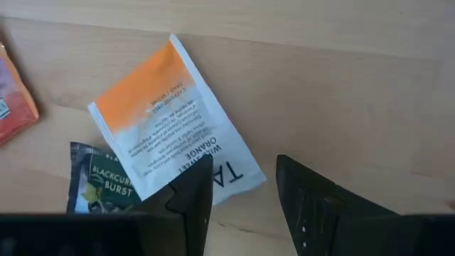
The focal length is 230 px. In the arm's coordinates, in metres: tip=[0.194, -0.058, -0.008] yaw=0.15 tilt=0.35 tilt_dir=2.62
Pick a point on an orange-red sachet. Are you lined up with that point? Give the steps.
Orange-red sachet: pixel (15, 92)
Where the gripper would land: (249, 166)
Offset right in the picture ≈ -0.148 m
Offset up in the picture ≈ 0.035 m
Picture right, in the arm's axes = (cos(yaw), sin(yaw)) = (cos(0.15), sin(0.15)) = (0.989, 0.149)
Picture up, in the arm's axes = (-sin(yaw), cos(yaw)) = (-0.149, 0.989)
Move = offset right × picture right + offset up × picture up = -0.148 × (0.989, 0.149) + 0.035 × (-0.149, 0.989) = (-0.152, 0.013) m
Goal = tip + move = (0.194, -0.058) + (-0.152, 0.013) = (0.042, -0.045) m
Length of the move = √((-0.152)² + 0.013²) = 0.153 m
Lined up (within 0.02 m)? 0.153 ≥ 0.02, so no
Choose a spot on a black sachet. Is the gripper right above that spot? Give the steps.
Black sachet: pixel (103, 186)
Where the gripper would land: (249, 166)
Offset right in the picture ≈ -0.082 m
Offset up in the picture ≈ -0.018 m
Picture right, in the arm's axes = (cos(yaw), sin(yaw)) = (cos(0.15), sin(0.15)) = (0.989, 0.149)
Picture up, in the arm's axes = (-sin(yaw), cos(yaw)) = (-0.149, 0.989)
Move = offset right × picture right + offset up × picture up = -0.082 × (0.989, 0.149) + (-0.018) × (-0.149, 0.989) = (-0.078, -0.030) m
Goal = tip + move = (0.194, -0.058) + (-0.078, -0.030) = (0.116, -0.088) m
Length of the move = √((-0.078)² + (-0.030)²) = 0.084 m
Lined up (within 0.02 m)? 0.084 ≥ 0.02, so no
